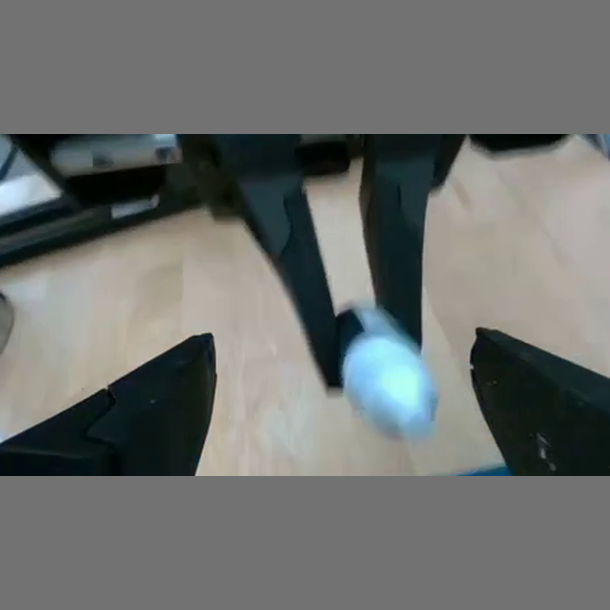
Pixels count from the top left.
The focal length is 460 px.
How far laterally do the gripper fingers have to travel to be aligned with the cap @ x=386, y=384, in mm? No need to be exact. My estimate is 6 millimetres to the right.
